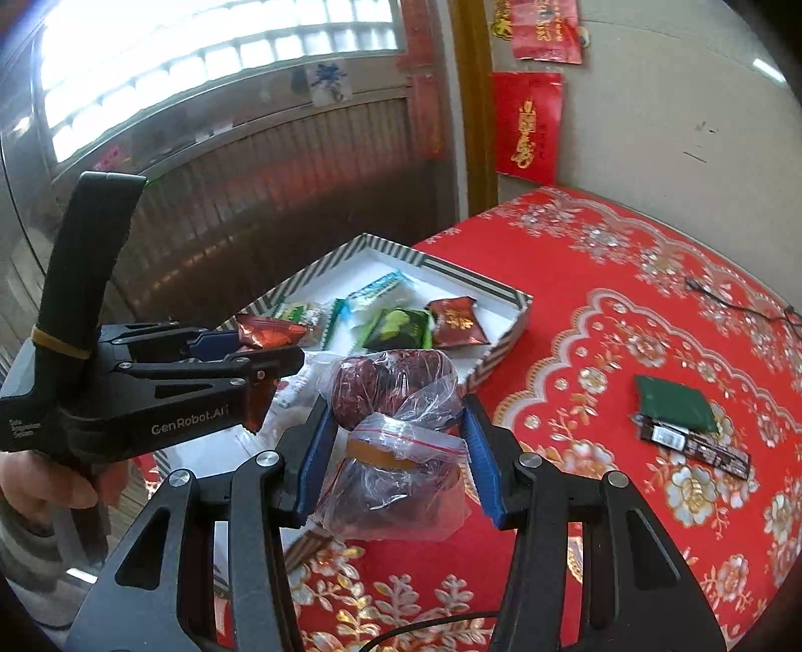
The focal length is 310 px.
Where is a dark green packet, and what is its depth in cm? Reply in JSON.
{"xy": [394, 329], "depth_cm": 24.3}
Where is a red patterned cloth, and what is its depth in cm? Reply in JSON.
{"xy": [614, 311], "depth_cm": 26.9}
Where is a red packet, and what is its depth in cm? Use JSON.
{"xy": [527, 98], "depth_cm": 47.8}
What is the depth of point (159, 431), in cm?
8.1
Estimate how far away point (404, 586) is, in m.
0.14
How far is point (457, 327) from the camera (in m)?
0.25
